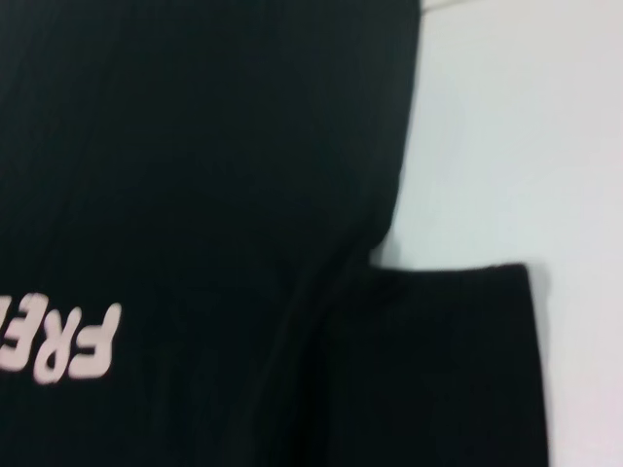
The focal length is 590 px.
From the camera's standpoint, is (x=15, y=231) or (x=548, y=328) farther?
(x=15, y=231)

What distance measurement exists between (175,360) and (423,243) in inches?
6.32

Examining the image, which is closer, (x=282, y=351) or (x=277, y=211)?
(x=282, y=351)

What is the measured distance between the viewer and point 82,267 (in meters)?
0.424

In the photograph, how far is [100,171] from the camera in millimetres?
460

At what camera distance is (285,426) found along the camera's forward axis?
0.296 meters

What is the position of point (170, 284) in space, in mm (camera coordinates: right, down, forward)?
(-93, 31, 375)

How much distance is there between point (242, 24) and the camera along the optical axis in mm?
453

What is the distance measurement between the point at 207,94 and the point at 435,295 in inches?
9.61

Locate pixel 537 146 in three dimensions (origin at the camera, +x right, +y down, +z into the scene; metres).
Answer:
(0.110, -0.045, 0.298)

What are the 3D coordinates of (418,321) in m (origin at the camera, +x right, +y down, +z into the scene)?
(0.049, 0.042, 0.287)

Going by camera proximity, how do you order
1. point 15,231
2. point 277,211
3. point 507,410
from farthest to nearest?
1. point 15,231
2. point 277,211
3. point 507,410

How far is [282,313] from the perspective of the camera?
0.324m

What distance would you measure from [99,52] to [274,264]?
0.316m

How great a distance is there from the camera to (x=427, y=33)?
0.363 meters

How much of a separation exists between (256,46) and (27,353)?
0.271m

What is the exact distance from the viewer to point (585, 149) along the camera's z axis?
28.6cm

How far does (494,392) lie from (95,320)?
26.2 centimetres

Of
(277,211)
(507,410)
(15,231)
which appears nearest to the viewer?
(507,410)

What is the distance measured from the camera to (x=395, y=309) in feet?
0.966

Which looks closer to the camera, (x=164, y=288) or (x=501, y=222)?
(x=501, y=222)

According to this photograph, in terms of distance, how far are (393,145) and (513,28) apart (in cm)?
9.2

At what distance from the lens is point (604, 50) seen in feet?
0.993
